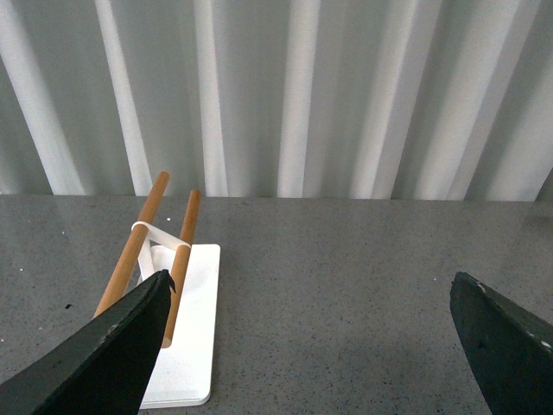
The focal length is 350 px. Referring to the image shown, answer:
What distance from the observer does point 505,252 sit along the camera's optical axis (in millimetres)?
572

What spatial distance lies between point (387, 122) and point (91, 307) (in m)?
0.546

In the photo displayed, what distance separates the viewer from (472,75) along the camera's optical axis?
0.582 meters

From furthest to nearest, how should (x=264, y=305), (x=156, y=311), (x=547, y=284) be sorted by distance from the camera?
(x=547, y=284) → (x=264, y=305) → (x=156, y=311)

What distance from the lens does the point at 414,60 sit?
1.847 feet

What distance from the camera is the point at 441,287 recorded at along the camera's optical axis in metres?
0.491

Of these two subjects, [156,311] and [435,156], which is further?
[435,156]

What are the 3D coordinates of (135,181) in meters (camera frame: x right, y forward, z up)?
(-0.275, 0.671, 0.060)

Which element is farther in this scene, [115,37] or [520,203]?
[520,203]

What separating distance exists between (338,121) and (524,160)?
1.284ft

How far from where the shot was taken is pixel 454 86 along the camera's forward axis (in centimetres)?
60.6

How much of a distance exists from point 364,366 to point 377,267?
0.176m

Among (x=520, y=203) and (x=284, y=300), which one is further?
(x=520, y=203)

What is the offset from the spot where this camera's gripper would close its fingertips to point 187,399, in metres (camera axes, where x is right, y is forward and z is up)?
(-0.096, 0.235, -0.162)

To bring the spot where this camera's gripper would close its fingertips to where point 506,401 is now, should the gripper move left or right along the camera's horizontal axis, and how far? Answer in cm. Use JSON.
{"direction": "right", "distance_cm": 4.5}

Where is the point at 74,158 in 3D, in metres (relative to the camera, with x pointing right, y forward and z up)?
(-0.378, 0.642, 0.101)

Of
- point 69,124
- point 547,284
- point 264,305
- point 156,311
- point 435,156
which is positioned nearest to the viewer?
point 156,311

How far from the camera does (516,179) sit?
710 millimetres

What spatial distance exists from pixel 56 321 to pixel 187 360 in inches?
7.00

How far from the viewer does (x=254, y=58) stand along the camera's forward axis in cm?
56.8

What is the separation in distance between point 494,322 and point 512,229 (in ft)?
2.199

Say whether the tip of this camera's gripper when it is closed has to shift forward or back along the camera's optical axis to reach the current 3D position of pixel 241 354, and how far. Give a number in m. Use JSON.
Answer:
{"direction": "forward", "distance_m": 0.282}

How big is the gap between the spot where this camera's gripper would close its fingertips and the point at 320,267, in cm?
42.4

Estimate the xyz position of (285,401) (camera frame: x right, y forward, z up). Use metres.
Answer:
(0.009, 0.341, -0.188)

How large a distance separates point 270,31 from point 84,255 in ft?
1.490

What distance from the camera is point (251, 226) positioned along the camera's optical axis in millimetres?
605

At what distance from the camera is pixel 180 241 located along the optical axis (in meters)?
0.376
